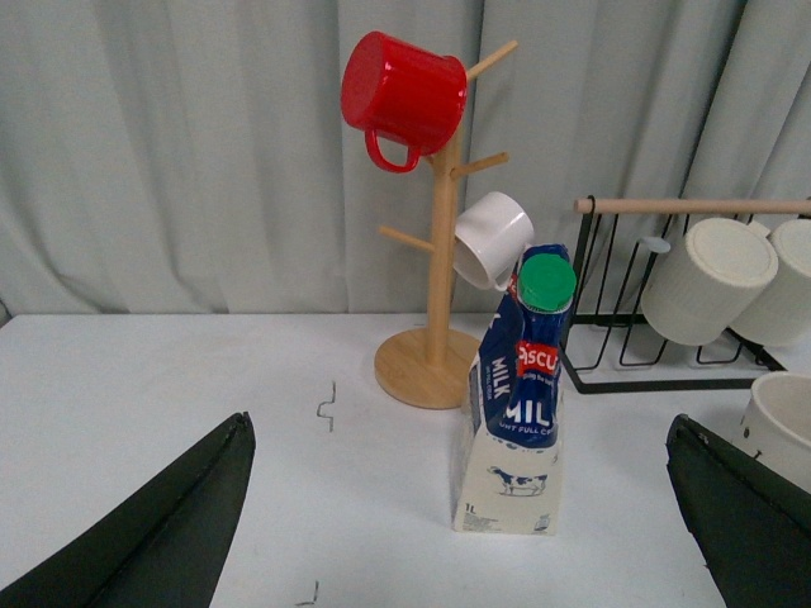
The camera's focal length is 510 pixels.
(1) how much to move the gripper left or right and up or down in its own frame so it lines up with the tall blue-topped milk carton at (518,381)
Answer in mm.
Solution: 54 right and 104 down
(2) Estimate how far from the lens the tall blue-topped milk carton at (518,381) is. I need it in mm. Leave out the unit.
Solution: 279
